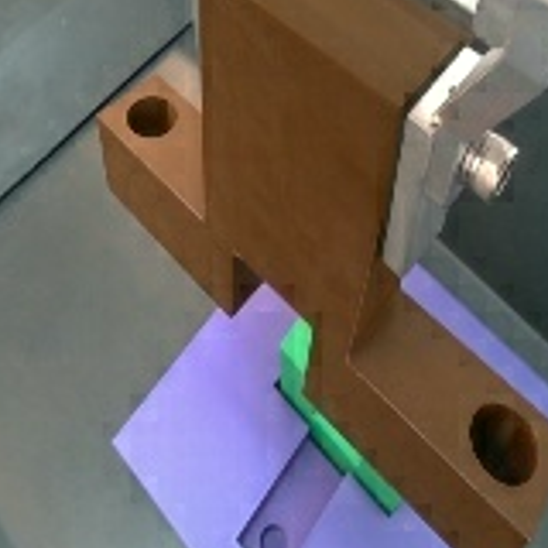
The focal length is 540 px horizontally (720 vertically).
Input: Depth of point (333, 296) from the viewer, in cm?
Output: 15.1 centimeters.
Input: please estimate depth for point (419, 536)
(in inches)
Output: 13.7 inches.
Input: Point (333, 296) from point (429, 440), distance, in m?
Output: 0.041 meters.
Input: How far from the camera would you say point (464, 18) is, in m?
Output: 0.397 meters.
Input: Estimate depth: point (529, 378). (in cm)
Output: 38.5 centimeters.
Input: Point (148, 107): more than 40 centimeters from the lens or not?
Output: No.
